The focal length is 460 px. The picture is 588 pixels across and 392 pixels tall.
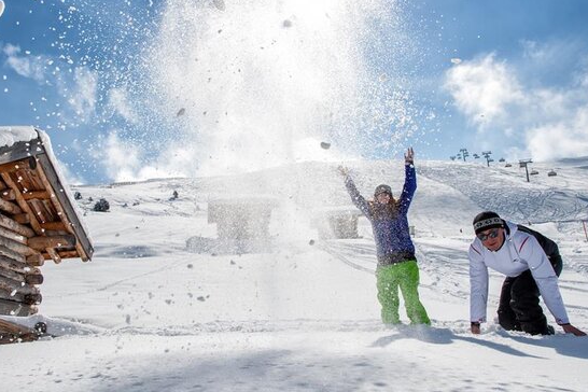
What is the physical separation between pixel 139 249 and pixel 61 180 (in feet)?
50.6

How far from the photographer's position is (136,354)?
3.72 metres

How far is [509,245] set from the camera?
511 centimetres

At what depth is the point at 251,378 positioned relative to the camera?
7.89 feet

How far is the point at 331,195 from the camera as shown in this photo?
60278 mm

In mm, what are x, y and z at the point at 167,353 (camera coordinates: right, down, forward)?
(-1009, 1255, 3679)

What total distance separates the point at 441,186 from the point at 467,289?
55.9m

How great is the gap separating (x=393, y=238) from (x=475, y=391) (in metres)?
3.97

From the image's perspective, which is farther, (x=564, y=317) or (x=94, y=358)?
(x=564, y=317)

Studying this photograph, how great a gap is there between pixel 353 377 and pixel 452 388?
1.58 feet

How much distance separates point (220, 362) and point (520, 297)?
3.80m

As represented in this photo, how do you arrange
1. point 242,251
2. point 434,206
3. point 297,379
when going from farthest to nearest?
point 434,206 > point 242,251 > point 297,379

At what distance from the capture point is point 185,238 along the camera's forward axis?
93.4ft

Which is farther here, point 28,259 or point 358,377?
point 28,259

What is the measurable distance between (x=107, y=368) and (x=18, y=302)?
23.4 ft

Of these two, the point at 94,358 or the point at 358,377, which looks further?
the point at 94,358

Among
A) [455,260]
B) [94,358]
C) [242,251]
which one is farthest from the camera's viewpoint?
[242,251]

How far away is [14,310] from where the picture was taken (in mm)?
8561

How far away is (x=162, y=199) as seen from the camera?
200ft

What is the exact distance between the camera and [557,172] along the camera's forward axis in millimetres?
81083

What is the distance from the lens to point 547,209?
54429 millimetres

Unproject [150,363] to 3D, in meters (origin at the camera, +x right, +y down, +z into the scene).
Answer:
(-0.98, 1.13, 3.13)

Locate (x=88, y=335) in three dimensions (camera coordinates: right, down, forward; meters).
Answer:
(-3.22, 2.19, 7.20)
